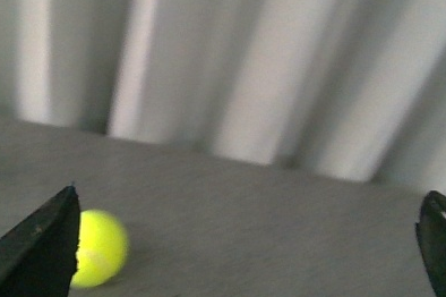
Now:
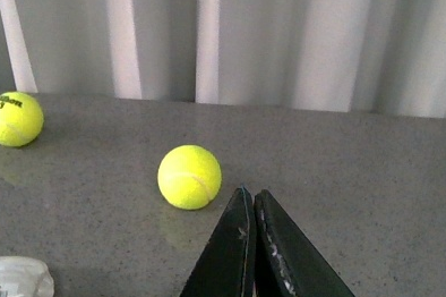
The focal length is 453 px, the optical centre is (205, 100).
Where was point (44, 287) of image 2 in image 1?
out of view
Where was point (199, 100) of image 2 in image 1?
[114, 133]
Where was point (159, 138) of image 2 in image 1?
[60, 181]
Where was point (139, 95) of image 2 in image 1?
[46, 118]
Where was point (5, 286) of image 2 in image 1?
out of view
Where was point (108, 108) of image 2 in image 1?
[6, 132]
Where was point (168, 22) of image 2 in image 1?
[89, 46]
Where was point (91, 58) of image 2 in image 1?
out of view
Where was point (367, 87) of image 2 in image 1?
[291, 141]
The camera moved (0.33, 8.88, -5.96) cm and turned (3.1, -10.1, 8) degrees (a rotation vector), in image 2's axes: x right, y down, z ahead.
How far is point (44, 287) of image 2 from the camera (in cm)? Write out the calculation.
Same point in image 1: out of view, so can't triangulate
Depth by eye ≈ 36.3 cm
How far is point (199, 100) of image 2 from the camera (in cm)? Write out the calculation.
Same point in image 1: (114, 133)
Lens distortion: small
Without the rotation = (114, 133) rotated by (-3.1, 10.1, -8) degrees = (202, 164)
Parallax in y = 164 - 100 = 64 px
Pixels from centre = 164 - 100 = 64 px
Depth = (focal length × move down - pixels from centre × move ahead) / parallax = (453 × 8.88 - 64 × (-5.96)) / 64 = (4022.64 - (-381.44)) / 64 = 4404.08 / 64 = 68.8 cm
